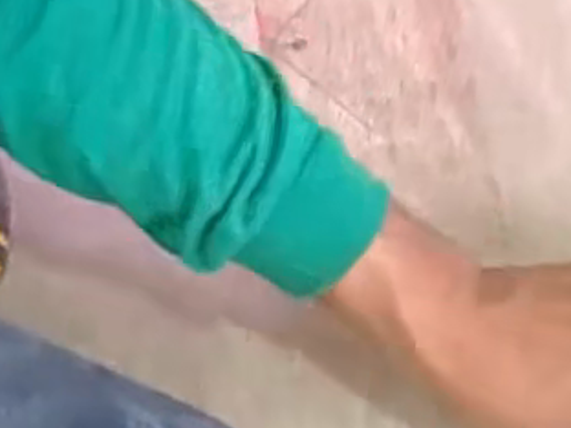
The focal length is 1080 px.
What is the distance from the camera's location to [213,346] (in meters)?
0.52

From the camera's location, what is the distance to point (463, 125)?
1.741ft

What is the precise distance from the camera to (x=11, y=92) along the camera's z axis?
1.219 ft

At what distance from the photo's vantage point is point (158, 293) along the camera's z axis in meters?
0.53

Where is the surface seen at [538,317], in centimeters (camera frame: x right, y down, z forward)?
(10.1, 4.1, 42.0)

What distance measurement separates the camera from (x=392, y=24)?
1.812ft

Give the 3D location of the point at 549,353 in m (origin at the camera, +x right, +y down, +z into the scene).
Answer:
(0.104, 0.055, 0.414)

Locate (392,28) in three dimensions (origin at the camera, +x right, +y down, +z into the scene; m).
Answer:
(0.055, -0.094, 0.552)

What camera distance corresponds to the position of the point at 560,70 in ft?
1.75

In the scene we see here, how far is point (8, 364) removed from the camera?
40.7 cm

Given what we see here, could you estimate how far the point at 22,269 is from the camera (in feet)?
1.75

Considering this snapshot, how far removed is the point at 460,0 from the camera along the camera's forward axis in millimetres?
551
